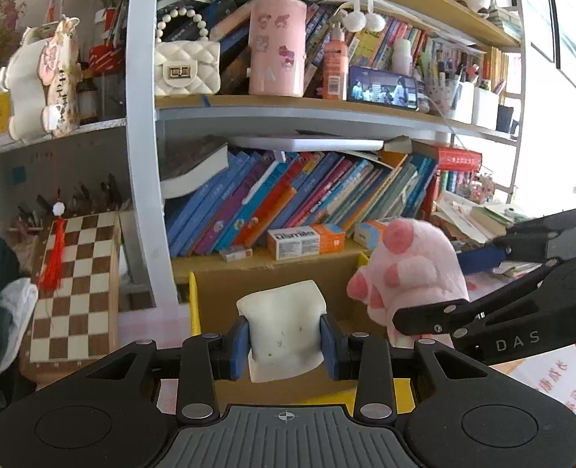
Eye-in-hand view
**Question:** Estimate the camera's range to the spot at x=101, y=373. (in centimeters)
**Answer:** I'd estimate 7.0 cm.

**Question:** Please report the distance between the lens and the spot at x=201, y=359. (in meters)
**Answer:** Depth: 0.081 m.

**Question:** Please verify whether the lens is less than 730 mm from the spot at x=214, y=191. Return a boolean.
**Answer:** true

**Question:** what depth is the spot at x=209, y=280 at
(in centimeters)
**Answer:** It's about 37.0 cm away.

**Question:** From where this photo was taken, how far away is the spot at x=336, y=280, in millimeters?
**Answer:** Approximately 416 mm.

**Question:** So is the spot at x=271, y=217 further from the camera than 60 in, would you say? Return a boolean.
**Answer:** false

